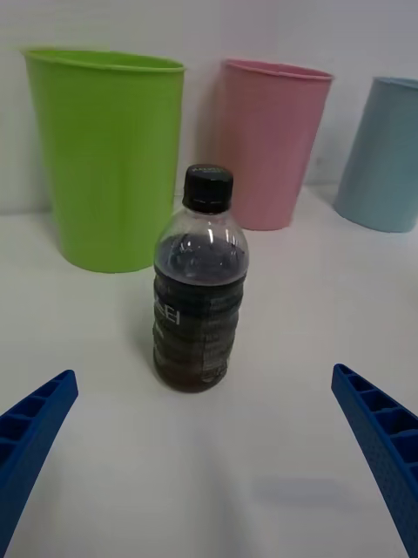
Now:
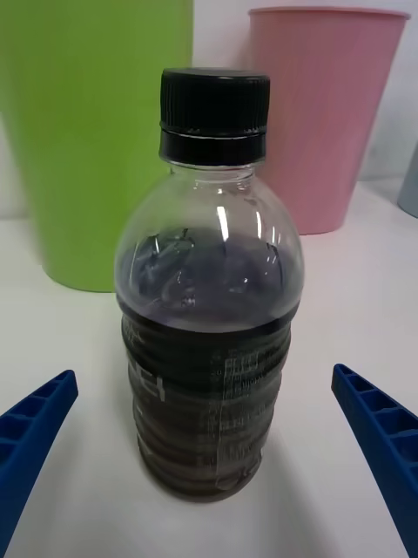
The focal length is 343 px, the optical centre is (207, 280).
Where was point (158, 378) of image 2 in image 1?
[177, 311]
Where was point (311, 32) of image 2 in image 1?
[265, 87]
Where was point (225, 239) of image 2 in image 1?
[211, 242]
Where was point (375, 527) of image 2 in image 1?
[288, 399]
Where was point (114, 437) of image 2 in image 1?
[136, 360]
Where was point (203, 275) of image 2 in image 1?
[202, 260]
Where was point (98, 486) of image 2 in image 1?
[131, 384]
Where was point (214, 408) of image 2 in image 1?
[204, 327]
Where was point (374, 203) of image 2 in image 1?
[316, 205]
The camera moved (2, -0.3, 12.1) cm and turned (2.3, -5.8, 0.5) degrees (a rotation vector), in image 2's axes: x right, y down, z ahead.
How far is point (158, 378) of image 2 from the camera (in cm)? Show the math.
In image 1: (177, 311)
Lens distortion: small
With the camera's turn undone = (177, 311) rotated by (-2.3, 5.8, -0.5) degrees = (212, 325)
Disparity in x = 212 - 158 = 54 px
Pixels from centre = 212 - 207 = 5 px
Depth = (focal length * move right - pixels from centre * move ahead) / disparity = (343 * 2 - 5 * 12.1) / 54 = (686 - 60.5) / 54 = 625.5 / 54 = 11.6 cm
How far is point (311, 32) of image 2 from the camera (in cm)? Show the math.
In image 1: (265, 87)
Lens distortion: small
With the camera's turn undone = (265, 87) rotated by (-2.3, 5.8, -0.5) degrees = (298, 100)
Disparity in y = 100 - 32 = 68 px
Pixels from centre = 100 - 280 = -180 px
Depth = (focal length * move down - pixels from centre * move ahead) / disparity = (343 * (-0.3) - (-180) * 12.1) / 68 = (-102.9 - (-2178)) / 68 = 2075.1 / 68 = 30.5 cm
